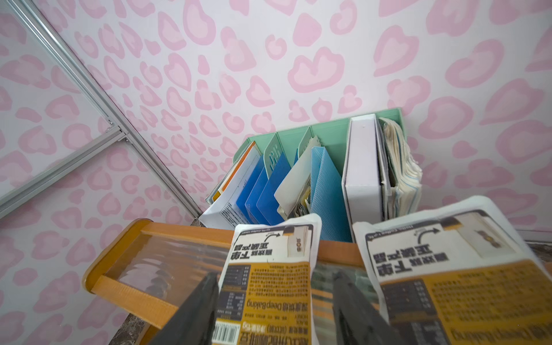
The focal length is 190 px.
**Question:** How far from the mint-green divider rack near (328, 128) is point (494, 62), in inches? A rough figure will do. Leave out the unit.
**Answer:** 9

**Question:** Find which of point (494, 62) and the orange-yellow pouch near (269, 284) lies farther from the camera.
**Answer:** point (494, 62)

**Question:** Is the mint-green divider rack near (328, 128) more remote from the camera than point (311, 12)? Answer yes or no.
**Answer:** Yes.

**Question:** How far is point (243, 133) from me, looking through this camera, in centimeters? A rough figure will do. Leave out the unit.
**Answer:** 49

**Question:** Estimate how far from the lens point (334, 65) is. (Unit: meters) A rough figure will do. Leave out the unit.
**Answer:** 0.33

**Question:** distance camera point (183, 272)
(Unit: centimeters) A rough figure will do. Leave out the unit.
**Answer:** 22

